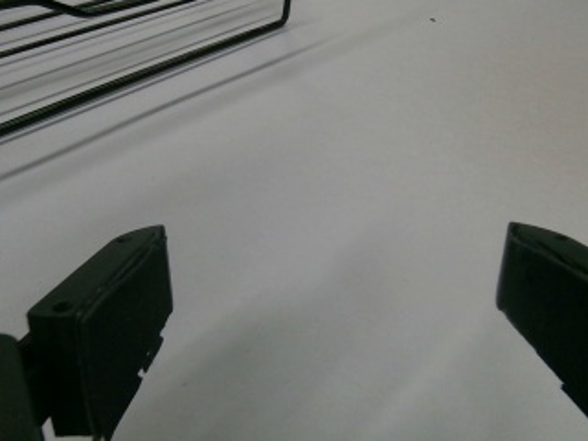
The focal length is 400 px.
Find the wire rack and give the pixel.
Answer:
[85,63]

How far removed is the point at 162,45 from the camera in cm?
22.4

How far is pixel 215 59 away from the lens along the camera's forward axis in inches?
8.70

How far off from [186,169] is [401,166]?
9.8cm

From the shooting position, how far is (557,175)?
19.3 cm

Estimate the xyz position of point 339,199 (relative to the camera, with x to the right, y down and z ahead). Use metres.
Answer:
(0.019, -0.009, 0.172)

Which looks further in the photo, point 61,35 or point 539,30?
point 539,30

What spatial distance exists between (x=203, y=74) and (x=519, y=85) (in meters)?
0.183

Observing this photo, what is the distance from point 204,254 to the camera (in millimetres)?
150

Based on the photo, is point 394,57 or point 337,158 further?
point 394,57

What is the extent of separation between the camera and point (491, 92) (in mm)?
228

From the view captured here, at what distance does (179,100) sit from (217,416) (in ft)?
0.484

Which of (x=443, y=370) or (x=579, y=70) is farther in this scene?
(x=579, y=70)

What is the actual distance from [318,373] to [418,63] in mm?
193

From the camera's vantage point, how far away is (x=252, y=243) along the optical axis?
0.155 m

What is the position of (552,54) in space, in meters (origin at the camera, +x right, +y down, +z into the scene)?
(0.169, -0.109, 0.260)

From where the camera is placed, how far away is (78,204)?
15.7 centimetres

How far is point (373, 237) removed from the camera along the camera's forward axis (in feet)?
0.530
